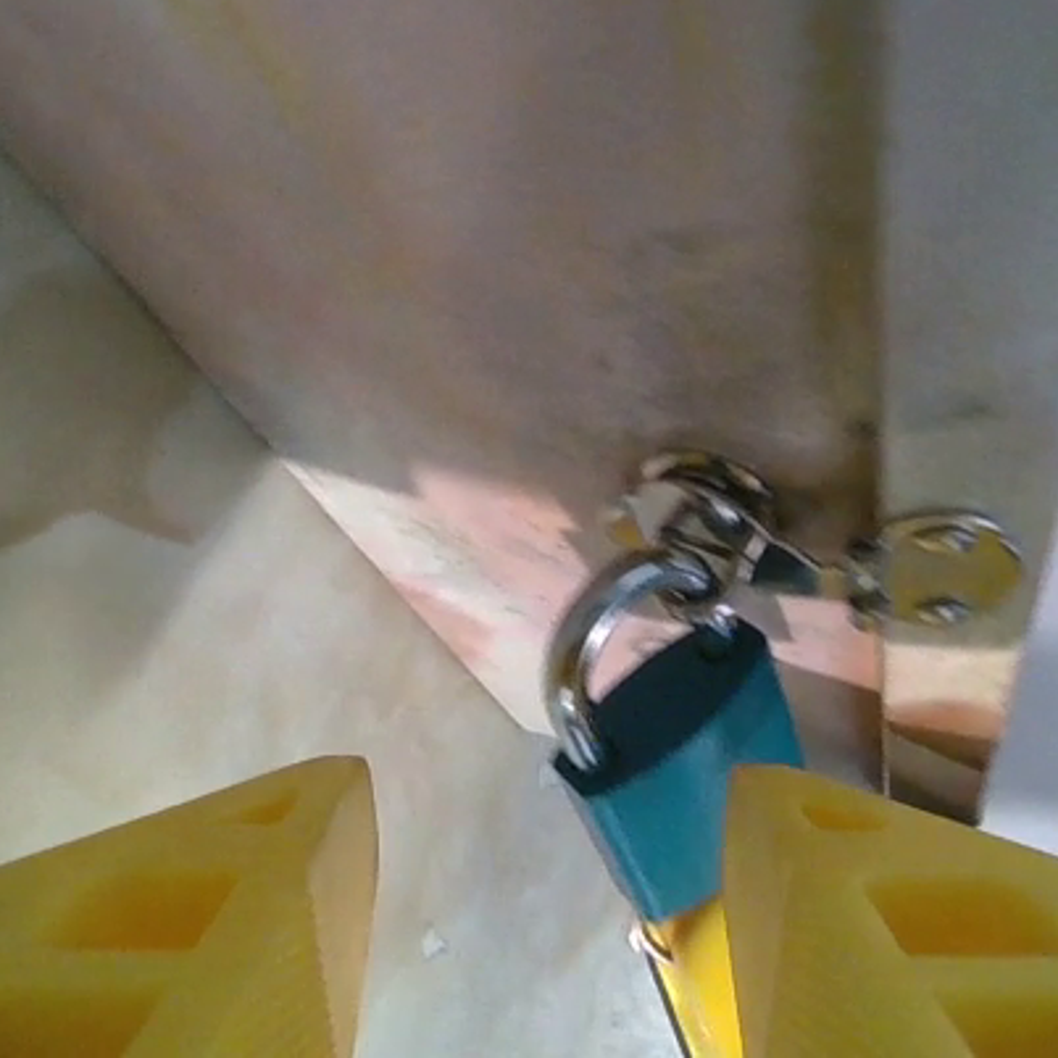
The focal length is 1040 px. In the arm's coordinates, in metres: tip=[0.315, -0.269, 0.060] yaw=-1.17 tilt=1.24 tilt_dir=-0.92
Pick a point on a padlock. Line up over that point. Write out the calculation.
Padlock: pixel (685, 756)
Where the gripper would land: (549, 813)
Offset right in the picture: about 0.005 m
Offset up in the picture: about 0.005 m
Picture right, in the arm's axes = (cos(yaw), sin(yaw)) = (cos(-1.17), sin(-1.17)) = (0.390, -0.921)
Picture up, in the arm's axes = (-sin(yaw), cos(yaw)) = (0.921, 0.390)
Move = offset right * picture right + offset up * picture up = 0.005 * (0.390, -0.921) + 0.005 * (0.921, 0.390) = (0.007, -0.003) m
Target = tip + move = (0.315, -0.269) + (0.007, -0.003) = (0.322, -0.272) m
Length of the move = sqrt(0.007^2 + (-0.003)^2) = 0.008 m
Already lined up (within 0.02 m)? 0.008 < 0.02, so yes
